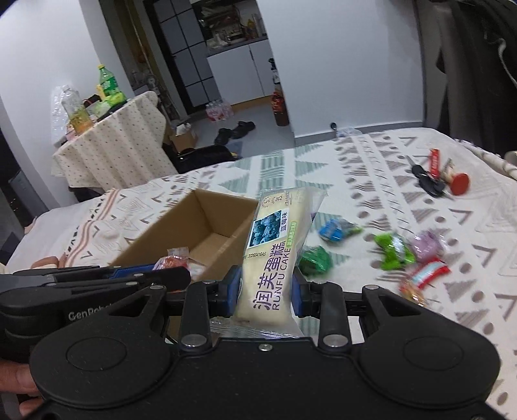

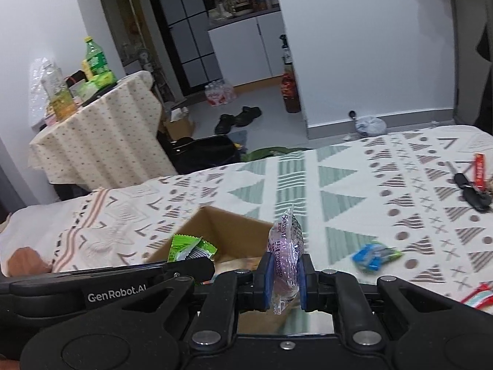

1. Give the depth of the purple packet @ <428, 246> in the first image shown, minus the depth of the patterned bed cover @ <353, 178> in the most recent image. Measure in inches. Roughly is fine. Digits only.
-9
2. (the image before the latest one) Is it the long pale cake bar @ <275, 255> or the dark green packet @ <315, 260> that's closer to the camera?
long pale cake bar
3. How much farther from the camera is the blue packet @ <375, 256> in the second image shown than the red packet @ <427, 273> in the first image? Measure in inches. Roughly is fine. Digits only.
3
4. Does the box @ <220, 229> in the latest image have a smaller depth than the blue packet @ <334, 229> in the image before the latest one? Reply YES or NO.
NO.
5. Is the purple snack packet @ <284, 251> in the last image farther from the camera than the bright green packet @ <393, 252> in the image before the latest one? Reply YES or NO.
NO.
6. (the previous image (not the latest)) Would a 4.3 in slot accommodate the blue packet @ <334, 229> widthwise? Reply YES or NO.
YES.
